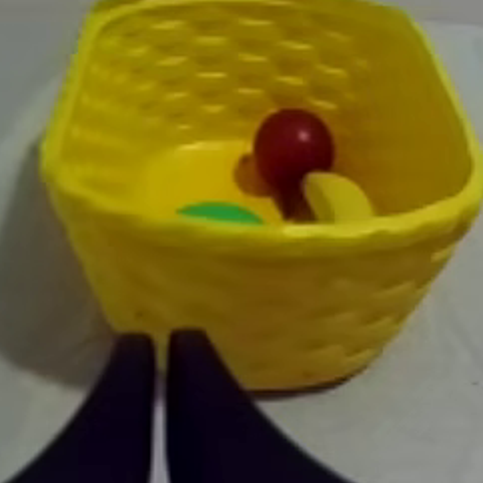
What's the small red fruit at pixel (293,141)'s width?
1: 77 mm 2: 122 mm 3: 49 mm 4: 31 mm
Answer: 3: 49 mm
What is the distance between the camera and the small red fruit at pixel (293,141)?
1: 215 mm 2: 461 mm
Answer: 2: 461 mm
